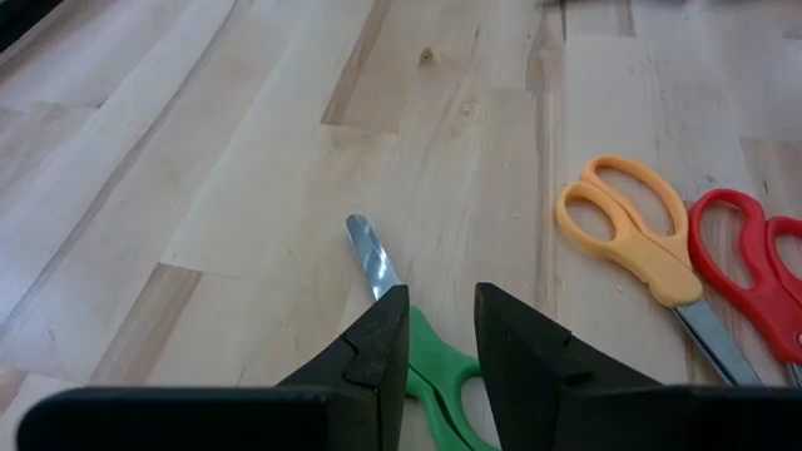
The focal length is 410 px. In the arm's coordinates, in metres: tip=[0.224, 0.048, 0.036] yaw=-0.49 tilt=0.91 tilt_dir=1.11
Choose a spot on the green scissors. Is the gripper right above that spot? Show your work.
Green scissors: pixel (441, 370)
Going straight down, the gripper lands at: (437, 351)
Gap right in the picture ≈ 0.001 m
Gap up in the picture ≈ -0.006 m
Picture right, in the arm's axes = (cos(yaw), sin(yaw)) = (cos(-0.49), sin(-0.49)) = (0.882, -0.471)
Picture up, in the arm's axes = (-sin(yaw), cos(yaw)) = (0.471, 0.882)
Move = gap right × picture right + gap up × picture up = 0.001 × (0.882, -0.471) + (-0.006) × (0.471, 0.882) = (-0.002, -0.006) m
Target = tip + move = (0.224, 0.048) + (-0.002, -0.006) = (0.222, 0.042) m
Distance to move = √((-0.002)² + (-0.006)²) = 0.006 m
Lined up (within 0.02 m)? 0.006 < 0.02, so yes
